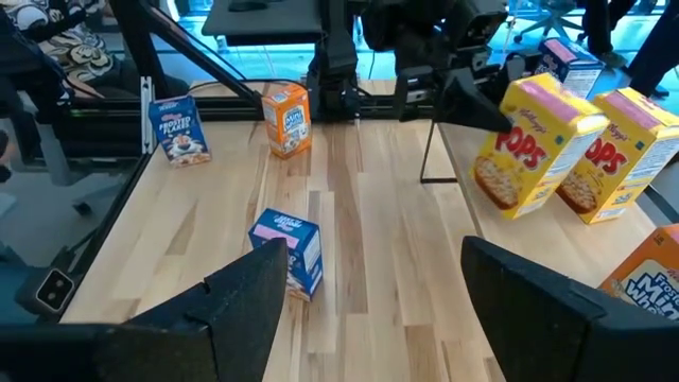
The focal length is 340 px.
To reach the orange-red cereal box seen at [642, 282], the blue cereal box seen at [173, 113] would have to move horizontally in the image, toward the right.
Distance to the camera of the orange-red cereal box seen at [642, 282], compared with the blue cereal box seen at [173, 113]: closer.
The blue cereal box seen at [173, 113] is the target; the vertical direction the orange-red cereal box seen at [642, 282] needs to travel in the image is up.
